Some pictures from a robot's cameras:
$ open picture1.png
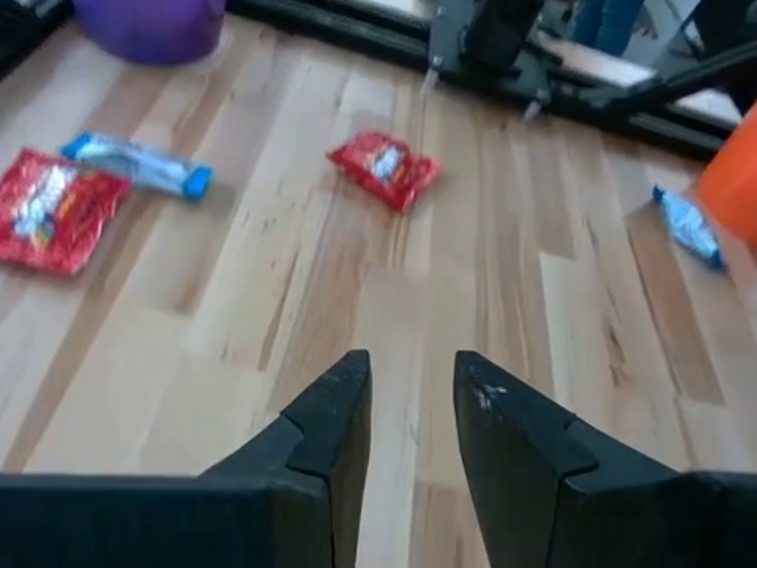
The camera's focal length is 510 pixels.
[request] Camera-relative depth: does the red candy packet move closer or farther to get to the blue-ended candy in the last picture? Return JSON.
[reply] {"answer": "farther"}
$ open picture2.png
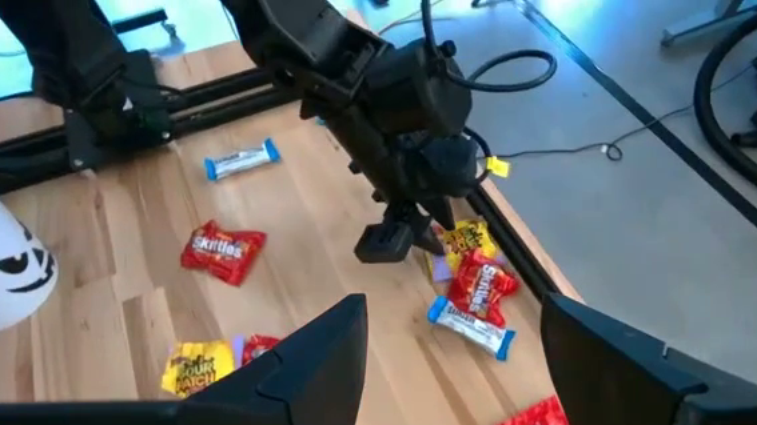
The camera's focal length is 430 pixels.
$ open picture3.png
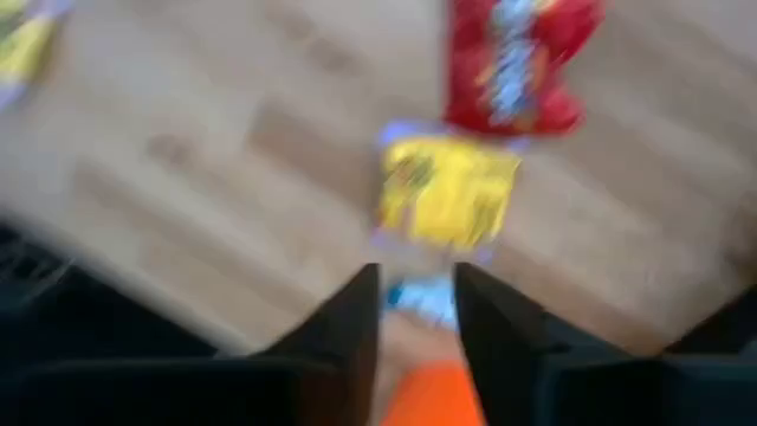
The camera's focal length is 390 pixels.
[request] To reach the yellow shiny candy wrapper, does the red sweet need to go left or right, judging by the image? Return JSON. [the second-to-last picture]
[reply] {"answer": "left"}
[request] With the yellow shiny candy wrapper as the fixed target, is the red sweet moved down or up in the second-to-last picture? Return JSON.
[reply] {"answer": "down"}
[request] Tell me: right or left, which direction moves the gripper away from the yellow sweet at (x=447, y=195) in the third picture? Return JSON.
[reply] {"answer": "left"}
